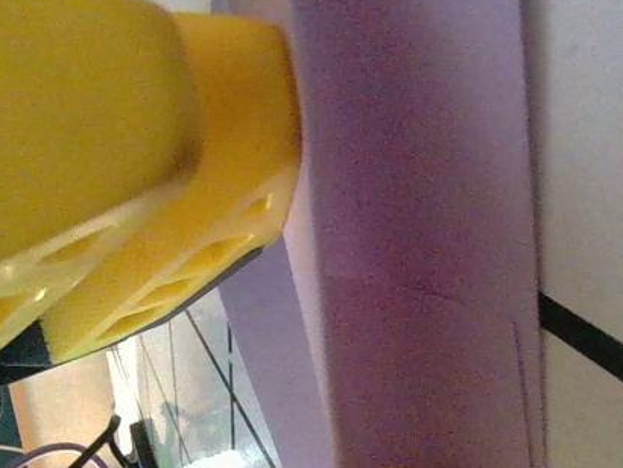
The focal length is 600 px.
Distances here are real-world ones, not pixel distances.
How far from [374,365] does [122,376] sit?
0.55 m

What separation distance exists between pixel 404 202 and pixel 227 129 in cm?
3.3

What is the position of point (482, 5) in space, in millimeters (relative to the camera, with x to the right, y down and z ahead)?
(20, -26, 70)

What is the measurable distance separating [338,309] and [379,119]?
0.109ft

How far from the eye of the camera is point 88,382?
0.72 meters

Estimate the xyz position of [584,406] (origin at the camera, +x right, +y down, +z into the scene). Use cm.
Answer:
(3.1, 2.0, 6.5)

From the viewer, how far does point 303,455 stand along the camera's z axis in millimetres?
149

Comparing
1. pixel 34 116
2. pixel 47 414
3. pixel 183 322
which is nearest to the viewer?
pixel 34 116

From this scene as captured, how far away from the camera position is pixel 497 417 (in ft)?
0.26

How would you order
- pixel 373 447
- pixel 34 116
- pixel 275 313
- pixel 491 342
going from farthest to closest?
pixel 275 313
pixel 373 447
pixel 491 342
pixel 34 116

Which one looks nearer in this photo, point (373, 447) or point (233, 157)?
point (233, 157)

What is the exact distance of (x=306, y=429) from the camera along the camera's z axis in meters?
0.14

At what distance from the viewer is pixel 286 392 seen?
153 mm

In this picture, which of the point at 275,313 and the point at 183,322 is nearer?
the point at 275,313

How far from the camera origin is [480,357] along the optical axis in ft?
0.26

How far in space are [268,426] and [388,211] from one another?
0.10 metres

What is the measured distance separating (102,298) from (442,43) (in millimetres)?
57

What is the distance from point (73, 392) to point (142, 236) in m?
0.73

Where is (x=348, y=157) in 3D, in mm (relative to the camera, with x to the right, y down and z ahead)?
(6, -11, 90)

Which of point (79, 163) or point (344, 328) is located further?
point (344, 328)

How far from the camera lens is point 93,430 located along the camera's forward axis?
75.3 centimetres

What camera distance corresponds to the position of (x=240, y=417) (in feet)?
0.67

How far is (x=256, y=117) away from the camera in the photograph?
0.06 meters
